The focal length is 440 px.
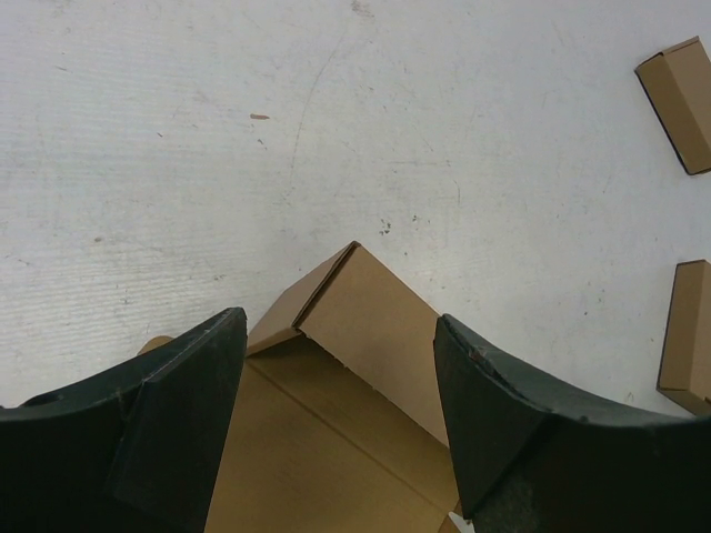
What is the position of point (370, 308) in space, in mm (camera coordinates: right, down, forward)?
(7, 15, 180)

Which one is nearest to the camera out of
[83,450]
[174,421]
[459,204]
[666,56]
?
[83,450]

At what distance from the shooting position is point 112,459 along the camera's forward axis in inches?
2.72

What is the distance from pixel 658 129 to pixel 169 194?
489mm

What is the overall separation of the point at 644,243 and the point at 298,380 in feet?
1.184

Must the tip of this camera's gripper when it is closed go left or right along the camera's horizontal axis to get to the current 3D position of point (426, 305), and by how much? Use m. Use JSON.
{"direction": "right", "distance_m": 0.037}

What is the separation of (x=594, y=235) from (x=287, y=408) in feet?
1.015

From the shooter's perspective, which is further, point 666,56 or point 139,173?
point 666,56

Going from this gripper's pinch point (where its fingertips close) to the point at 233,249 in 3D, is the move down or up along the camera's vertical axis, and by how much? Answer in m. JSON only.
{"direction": "up", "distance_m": 0.030}

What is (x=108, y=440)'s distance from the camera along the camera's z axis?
0.068 m

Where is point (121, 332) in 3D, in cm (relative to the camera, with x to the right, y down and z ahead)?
(-12.3, 3.2, 23.1)

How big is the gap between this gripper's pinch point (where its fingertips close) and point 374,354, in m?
0.035

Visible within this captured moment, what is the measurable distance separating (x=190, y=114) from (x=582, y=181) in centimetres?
33.6

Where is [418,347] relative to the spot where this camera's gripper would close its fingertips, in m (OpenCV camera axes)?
(0.033, 0.015, 0.037)

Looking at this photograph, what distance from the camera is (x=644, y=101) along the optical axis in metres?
0.458

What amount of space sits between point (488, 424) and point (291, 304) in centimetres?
13.1

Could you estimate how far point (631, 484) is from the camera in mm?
48

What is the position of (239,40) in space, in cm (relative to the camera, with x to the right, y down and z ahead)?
(-7.6, -15.3, 28.8)

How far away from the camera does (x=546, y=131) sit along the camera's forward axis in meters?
0.389

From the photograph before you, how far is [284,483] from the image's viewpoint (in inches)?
9.78

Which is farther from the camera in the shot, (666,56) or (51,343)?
(666,56)

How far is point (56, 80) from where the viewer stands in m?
0.240

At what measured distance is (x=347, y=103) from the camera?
312 millimetres

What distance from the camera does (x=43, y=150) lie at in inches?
9.12

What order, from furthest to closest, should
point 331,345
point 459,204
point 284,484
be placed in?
point 459,204, point 284,484, point 331,345

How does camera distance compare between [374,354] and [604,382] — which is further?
[604,382]

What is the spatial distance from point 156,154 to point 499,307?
25.8 cm
